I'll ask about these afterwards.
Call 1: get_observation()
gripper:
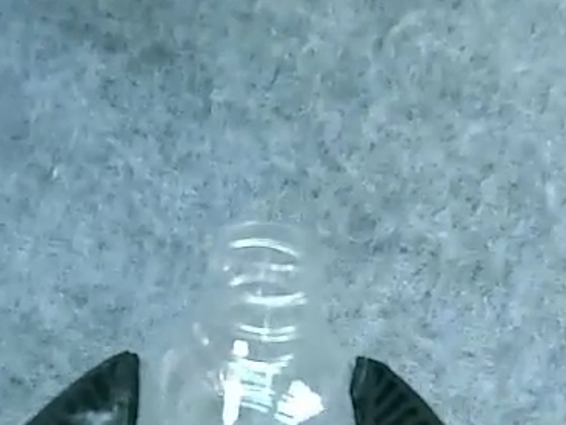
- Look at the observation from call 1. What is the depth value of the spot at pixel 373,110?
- 180 mm
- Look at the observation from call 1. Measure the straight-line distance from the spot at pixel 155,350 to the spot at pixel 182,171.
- 45 mm
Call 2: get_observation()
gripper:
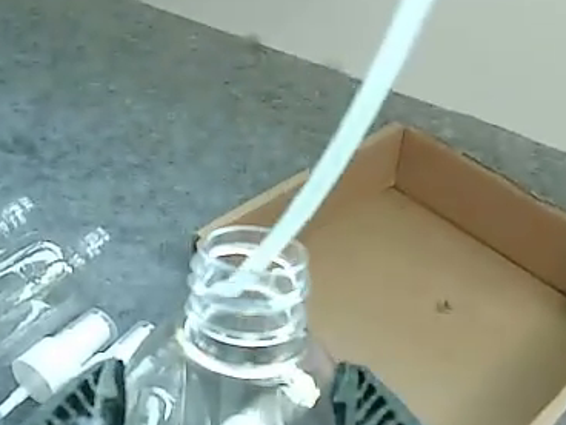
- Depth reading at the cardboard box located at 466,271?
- 360 mm
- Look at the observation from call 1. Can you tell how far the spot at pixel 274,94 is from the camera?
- 175 mm
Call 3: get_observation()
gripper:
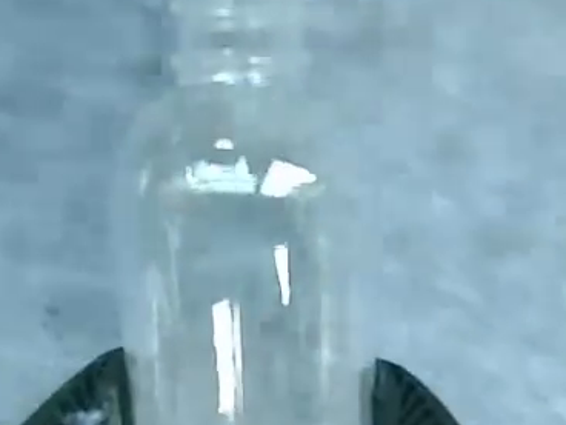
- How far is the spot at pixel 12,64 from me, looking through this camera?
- 120 mm
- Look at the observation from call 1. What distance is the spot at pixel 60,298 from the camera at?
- 171 mm
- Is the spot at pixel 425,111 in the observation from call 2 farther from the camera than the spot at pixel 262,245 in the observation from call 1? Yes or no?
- Yes
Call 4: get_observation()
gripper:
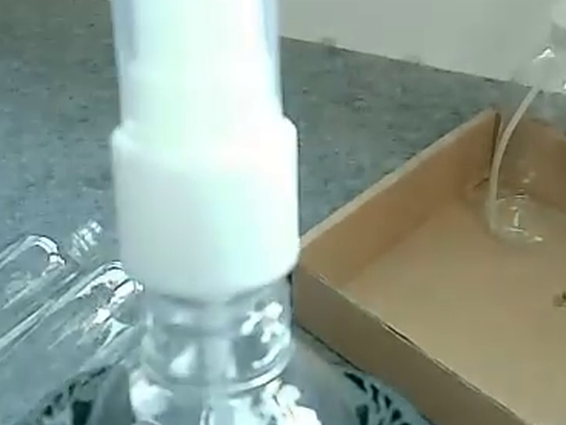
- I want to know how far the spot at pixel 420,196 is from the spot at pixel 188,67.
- 275 mm
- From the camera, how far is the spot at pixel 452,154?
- 349 mm
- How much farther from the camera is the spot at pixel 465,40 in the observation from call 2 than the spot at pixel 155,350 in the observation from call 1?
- 286 mm
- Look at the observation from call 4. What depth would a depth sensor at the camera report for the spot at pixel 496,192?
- 362 mm
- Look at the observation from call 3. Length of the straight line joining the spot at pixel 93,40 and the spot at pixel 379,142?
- 53 mm
